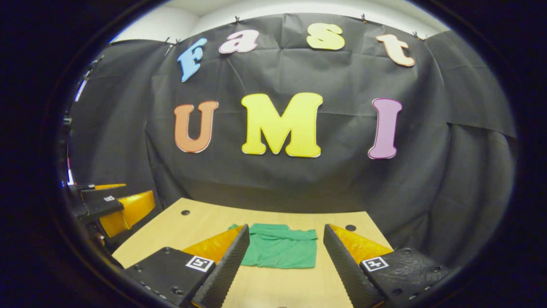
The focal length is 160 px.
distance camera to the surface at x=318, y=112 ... 61.3 cm
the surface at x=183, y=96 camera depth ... 71.4 cm
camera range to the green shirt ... 49.5 cm
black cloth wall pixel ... x=314, y=184
